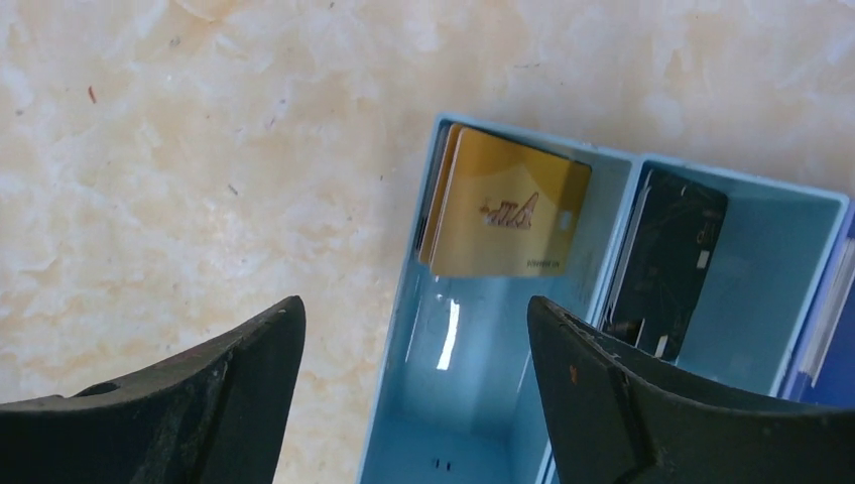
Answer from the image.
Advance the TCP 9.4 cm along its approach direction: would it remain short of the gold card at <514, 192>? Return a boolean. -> false
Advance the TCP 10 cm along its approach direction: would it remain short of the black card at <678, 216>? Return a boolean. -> false
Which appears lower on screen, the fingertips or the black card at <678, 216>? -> the fingertips
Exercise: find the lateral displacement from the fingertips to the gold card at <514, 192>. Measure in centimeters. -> right 4.0
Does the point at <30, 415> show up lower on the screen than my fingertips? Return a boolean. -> true
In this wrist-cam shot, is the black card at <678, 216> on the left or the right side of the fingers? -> right
